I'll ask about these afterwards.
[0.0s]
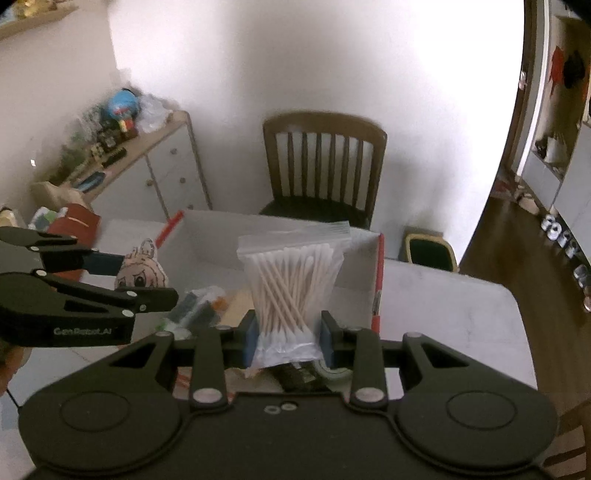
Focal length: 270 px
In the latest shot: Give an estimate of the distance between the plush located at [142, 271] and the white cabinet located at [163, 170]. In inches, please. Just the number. 34.7
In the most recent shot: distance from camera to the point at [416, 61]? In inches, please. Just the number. 26.9
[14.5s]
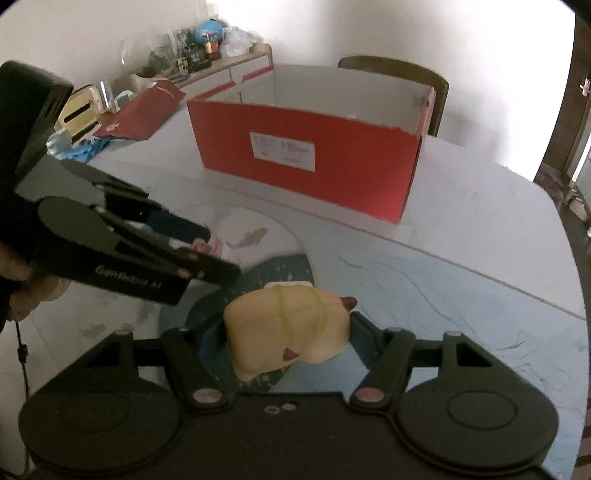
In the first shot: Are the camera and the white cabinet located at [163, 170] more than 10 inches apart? yes
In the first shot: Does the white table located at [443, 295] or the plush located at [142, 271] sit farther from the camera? white table
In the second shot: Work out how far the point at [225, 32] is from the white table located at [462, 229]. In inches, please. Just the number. 51.7
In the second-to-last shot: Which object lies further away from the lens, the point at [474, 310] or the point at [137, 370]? point at [474, 310]
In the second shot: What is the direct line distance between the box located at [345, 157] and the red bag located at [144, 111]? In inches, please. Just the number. 21.1
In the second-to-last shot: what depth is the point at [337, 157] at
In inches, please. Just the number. 39.5
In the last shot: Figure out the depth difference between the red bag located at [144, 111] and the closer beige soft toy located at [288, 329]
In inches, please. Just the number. 15.9
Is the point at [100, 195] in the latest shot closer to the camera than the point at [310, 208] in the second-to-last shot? yes
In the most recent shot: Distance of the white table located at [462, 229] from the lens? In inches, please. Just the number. 10.8
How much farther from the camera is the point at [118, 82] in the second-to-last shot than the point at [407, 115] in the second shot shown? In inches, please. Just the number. 20.5
